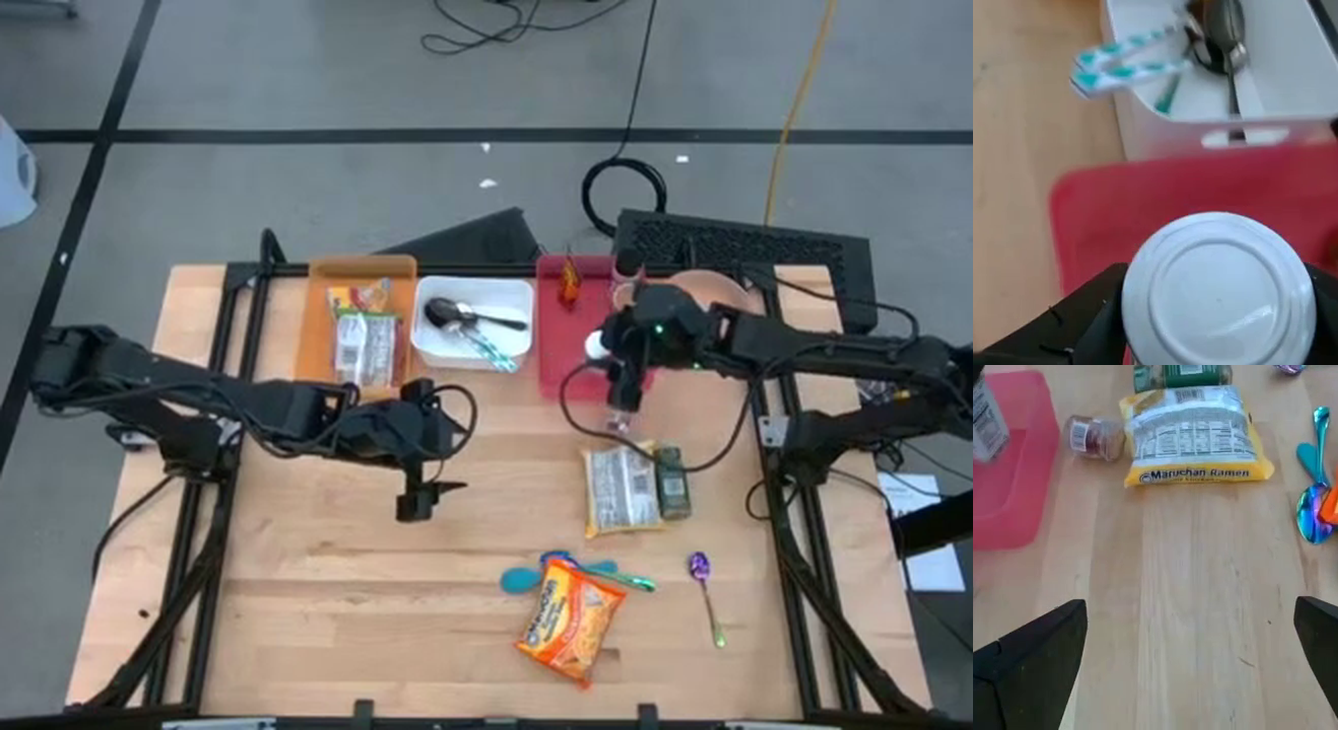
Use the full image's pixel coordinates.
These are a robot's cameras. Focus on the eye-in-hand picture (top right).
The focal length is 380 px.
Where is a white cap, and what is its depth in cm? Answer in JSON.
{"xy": [1147, 352], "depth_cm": 7.9}
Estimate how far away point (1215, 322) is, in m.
0.081
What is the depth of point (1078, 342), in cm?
6.3
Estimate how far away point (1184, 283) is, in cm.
8.4
